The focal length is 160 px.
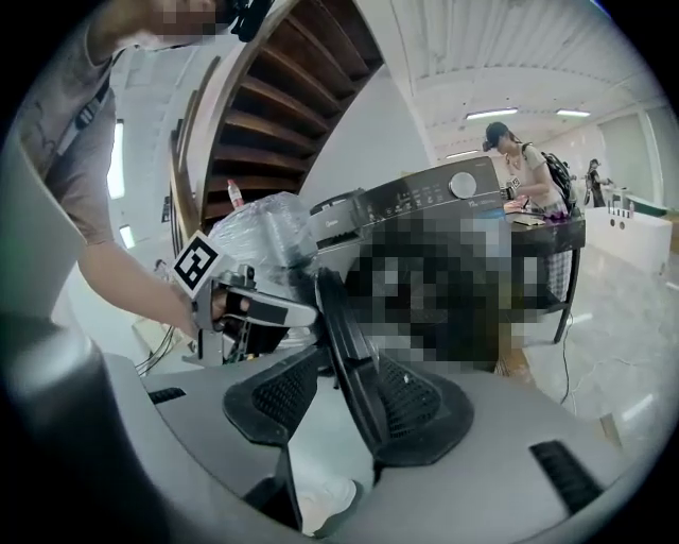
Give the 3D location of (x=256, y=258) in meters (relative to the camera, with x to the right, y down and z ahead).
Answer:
(-0.464, -0.060, 0.761)

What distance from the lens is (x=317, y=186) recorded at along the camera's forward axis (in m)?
1.873

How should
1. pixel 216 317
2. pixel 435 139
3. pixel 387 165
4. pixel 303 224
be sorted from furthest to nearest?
1. pixel 435 139
2. pixel 387 165
3. pixel 303 224
4. pixel 216 317

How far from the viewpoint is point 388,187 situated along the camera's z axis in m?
0.394

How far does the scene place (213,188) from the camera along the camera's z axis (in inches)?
39.85

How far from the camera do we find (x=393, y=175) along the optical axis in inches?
61.55

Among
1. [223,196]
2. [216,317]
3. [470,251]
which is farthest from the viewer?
[223,196]

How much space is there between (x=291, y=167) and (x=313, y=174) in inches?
13.44

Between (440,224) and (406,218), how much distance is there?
3.58 inches

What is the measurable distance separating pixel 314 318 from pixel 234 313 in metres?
0.096

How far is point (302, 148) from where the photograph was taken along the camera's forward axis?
1470mm

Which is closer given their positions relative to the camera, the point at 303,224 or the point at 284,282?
the point at 284,282

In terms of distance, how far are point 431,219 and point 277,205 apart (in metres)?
0.747

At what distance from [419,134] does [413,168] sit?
1.251ft

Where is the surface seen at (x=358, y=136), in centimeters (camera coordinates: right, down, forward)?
(13.1, -148.3, 147.0)

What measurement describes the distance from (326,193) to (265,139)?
933 mm

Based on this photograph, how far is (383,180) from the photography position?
161.2cm

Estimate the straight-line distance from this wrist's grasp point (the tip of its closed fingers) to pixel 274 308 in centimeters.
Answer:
9.0

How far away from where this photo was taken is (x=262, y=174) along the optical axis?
144.7 cm

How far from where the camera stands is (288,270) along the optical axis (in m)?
0.792

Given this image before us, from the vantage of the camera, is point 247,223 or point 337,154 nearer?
point 247,223

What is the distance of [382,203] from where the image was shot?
1.365 ft

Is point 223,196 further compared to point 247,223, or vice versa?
point 223,196

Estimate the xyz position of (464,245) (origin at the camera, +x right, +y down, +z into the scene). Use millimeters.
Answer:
(309, -64, 363)

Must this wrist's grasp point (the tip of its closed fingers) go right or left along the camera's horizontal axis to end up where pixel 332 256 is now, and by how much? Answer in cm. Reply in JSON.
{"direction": "left", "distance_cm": 4.1}

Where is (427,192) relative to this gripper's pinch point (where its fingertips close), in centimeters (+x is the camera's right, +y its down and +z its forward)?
(21.4, -25.2, 25.5)
